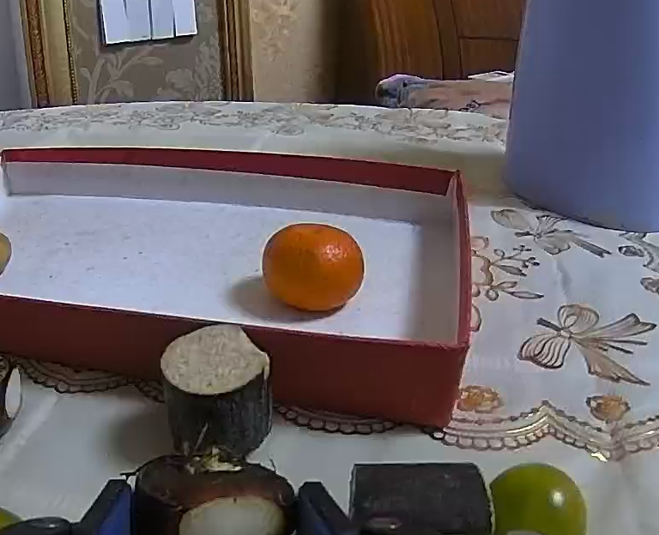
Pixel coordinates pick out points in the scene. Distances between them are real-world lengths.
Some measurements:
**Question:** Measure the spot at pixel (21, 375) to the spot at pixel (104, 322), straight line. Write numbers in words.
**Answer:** Five centimetres

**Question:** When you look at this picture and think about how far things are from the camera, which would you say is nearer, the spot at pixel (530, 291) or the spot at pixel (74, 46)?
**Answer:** The spot at pixel (530, 291)

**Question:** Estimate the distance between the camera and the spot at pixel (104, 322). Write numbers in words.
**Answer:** Twenty-two centimetres

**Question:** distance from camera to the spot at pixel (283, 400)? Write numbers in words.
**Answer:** Twenty-two centimetres

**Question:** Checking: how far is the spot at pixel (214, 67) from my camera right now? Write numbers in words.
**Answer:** One hundred thirteen centimetres

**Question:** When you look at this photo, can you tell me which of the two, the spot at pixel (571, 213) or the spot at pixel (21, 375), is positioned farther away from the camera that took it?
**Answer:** The spot at pixel (571, 213)

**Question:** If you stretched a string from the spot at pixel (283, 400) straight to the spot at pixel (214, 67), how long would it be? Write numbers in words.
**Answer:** One hundred two centimetres

